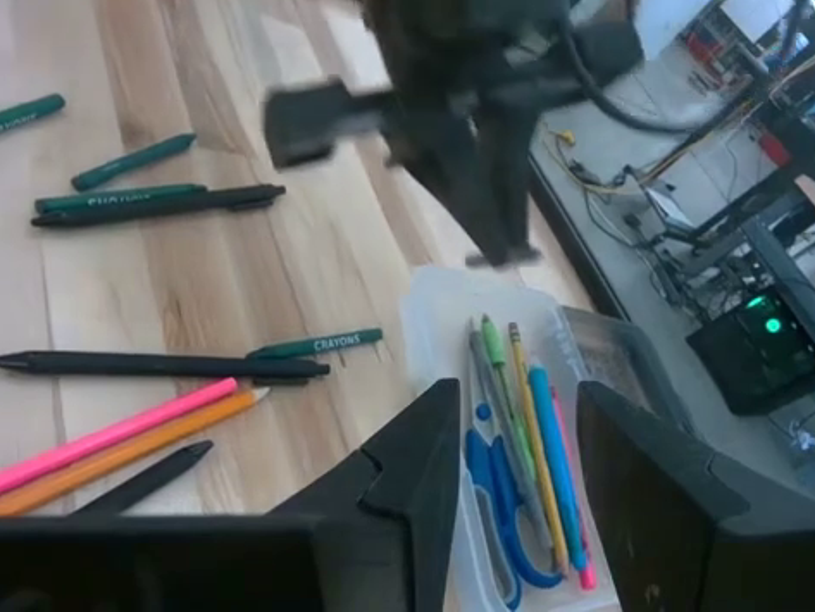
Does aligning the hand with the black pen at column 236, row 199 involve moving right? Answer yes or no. no
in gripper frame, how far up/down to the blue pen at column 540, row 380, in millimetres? You'd move 131 mm down.
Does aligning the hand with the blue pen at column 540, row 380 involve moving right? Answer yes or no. yes
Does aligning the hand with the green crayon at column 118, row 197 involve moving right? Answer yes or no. no
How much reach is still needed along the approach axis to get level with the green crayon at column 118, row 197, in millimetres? Approximately 192 mm.
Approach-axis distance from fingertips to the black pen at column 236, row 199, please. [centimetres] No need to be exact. Estimated 24 cm.
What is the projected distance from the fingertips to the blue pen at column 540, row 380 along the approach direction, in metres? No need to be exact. 0.25 m forward.
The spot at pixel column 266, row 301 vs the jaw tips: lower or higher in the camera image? In the camera image, the spot at pixel column 266, row 301 appears higher than the jaw tips.
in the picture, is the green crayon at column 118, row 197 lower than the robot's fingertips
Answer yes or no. No.
